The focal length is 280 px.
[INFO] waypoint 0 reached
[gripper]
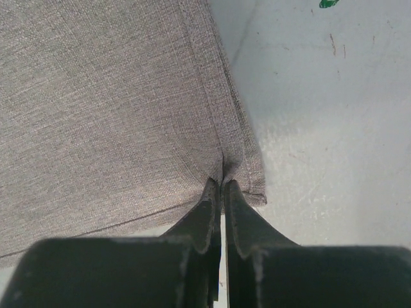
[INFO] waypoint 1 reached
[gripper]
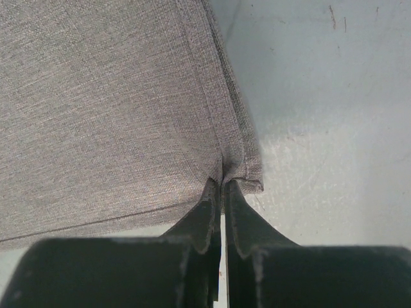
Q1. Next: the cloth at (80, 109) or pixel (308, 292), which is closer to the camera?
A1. pixel (308, 292)

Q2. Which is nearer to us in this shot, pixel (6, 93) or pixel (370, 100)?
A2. pixel (370, 100)

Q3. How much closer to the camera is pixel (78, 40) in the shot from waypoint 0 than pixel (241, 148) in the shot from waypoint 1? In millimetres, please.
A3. 22

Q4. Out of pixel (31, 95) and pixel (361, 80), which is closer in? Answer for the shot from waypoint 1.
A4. pixel (361, 80)

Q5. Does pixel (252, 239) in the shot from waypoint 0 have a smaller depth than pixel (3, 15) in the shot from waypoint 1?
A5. Yes.

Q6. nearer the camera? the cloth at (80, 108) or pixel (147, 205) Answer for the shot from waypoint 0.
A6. cloth at (80, 108)

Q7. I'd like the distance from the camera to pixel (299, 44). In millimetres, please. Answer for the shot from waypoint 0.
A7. 127

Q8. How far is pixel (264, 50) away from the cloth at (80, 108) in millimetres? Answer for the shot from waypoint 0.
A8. 98

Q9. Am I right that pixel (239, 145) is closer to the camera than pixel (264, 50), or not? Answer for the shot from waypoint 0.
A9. No.

